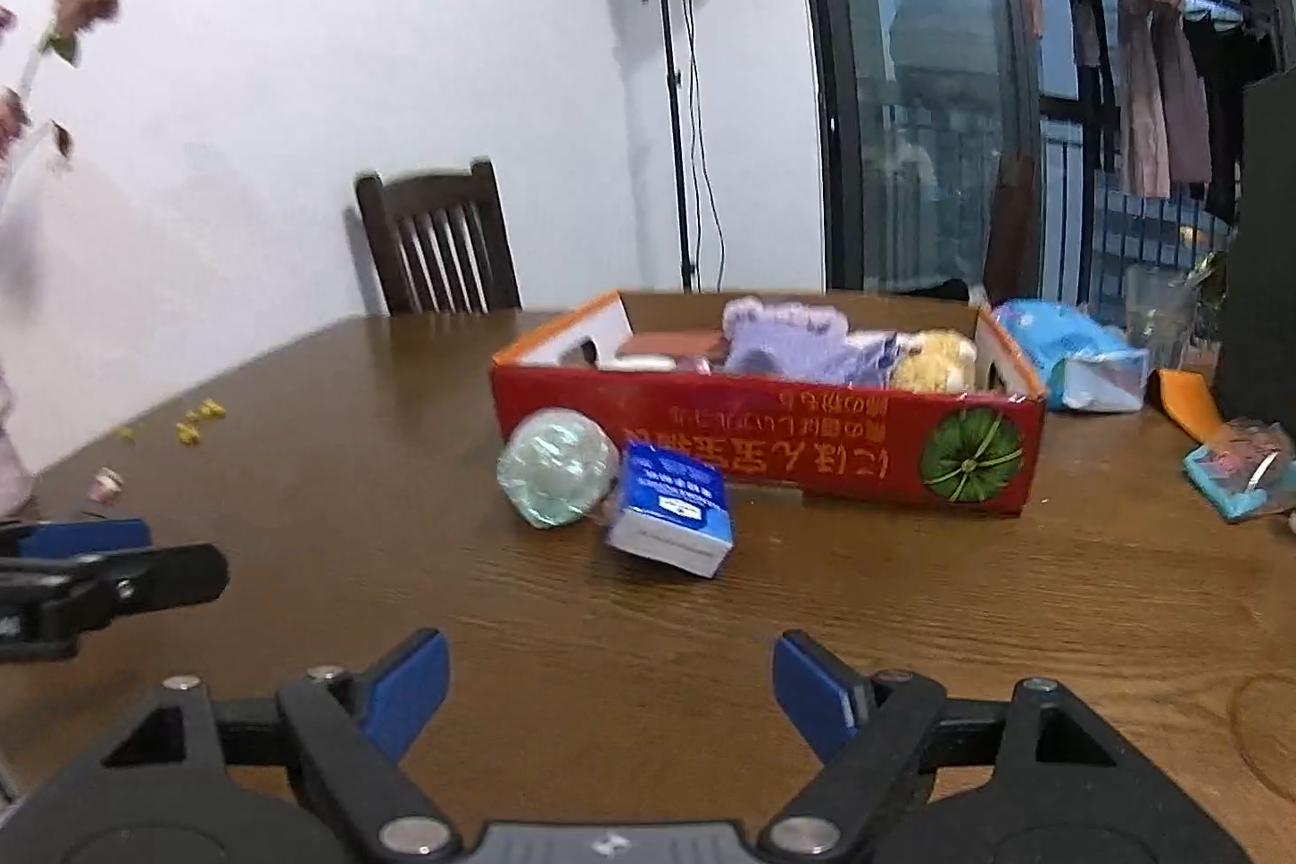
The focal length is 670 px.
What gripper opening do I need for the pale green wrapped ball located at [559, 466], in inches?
2.5
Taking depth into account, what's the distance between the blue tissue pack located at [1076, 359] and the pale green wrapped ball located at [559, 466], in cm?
40.3
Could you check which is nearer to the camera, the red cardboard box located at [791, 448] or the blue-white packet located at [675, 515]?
blue-white packet
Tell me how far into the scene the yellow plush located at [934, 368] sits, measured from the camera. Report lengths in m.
0.392
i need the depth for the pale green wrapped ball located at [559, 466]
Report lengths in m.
0.339
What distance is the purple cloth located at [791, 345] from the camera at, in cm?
44.5
